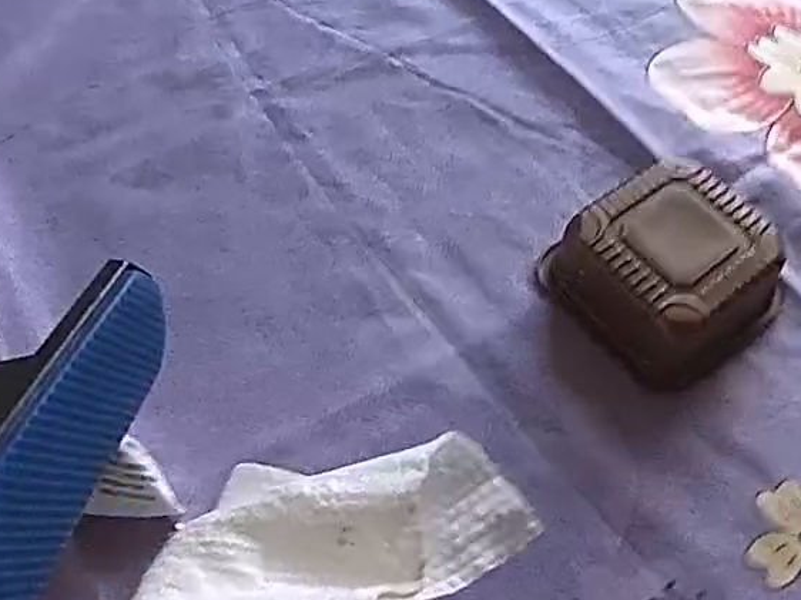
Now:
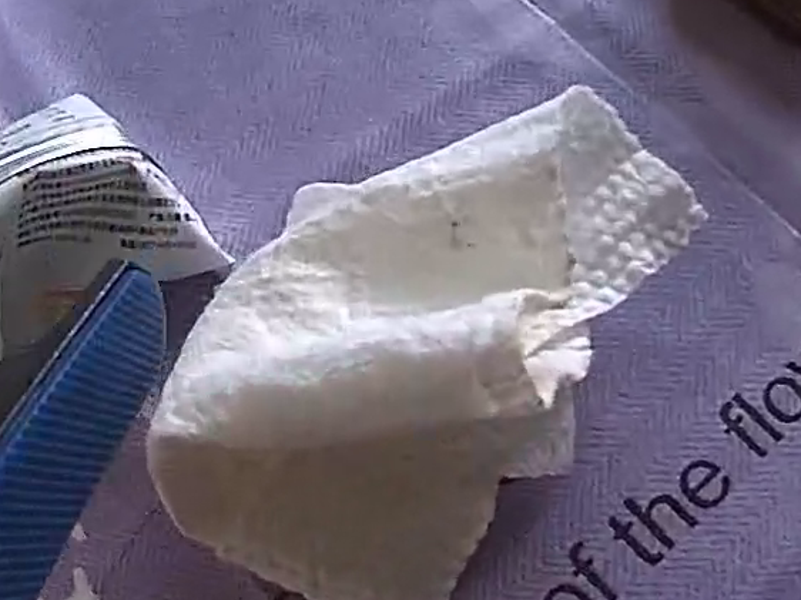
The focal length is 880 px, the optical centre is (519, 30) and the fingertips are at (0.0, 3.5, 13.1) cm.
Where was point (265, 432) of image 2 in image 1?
out of view
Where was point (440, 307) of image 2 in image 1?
[326, 584]
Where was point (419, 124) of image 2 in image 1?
[336, 424]
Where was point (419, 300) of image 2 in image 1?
[313, 574]
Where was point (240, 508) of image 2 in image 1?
out of view
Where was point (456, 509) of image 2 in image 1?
out of view
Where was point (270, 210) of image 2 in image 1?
[214, 472]
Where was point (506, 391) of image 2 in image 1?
out of view
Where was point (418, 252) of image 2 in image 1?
[315, 543]
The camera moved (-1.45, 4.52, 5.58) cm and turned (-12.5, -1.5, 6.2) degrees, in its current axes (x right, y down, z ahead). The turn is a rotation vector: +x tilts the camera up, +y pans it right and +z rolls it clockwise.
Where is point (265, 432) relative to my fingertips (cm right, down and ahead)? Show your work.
Same point in image 1: out of view, so can't triangulate
Depth by eye ≈ 11.3 cm
Right of the camera ≈ -3.6 cm
Down from the camera ≈ 5.8 cm
From the fingertips = (right, down, depth) − fingertips = (-3.6, 5.8, 11.3) − (0.0, 3.5, 13.1) = (-3.6, 2.3, -1.8) cm
Is that point where the fingertips would close? maybe
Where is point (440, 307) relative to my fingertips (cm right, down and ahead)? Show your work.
Same point in image 1: (326, 584)
Lens distortion: too large to triangulate
Depth by eye ≈ 13.3 cm
Right of the camera = (x − centre x) × depth ÷ focal length = (440 − 519) × 13.3 ÷ 880 = -1.2 cm
Down from the camera = (y − centre y) × depth ÷ focal length = (307 − 30) × 13.3 ÷ 880 = 4.2 cm
From the fingertips = (right, down, depth) − fingertips = (-1.2, 4.2, 13.3) − (0.0, 3.5, 13.1) = (-1.2, 0.7, 0.2) cm
Is that point where the fingertips would close? yes
